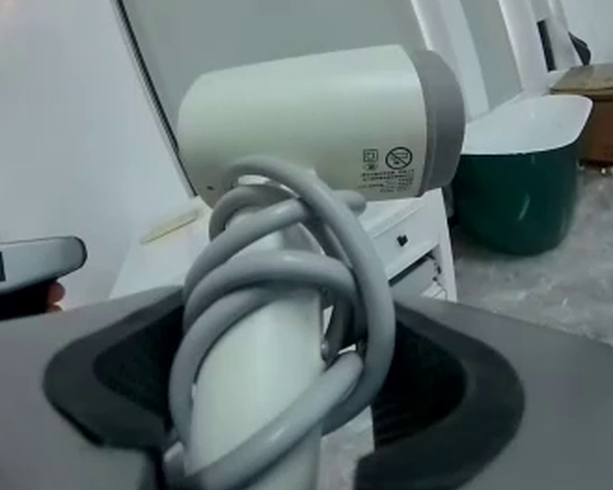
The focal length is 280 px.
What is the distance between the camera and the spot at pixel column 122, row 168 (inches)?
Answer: 36.3
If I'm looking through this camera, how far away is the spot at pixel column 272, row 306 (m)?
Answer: 0.094
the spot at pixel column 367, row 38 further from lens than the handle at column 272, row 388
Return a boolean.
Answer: True
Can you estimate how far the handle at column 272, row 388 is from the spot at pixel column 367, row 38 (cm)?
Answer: 164.2
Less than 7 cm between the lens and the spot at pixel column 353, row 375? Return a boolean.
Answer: False
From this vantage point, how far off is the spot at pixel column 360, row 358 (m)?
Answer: 0.099
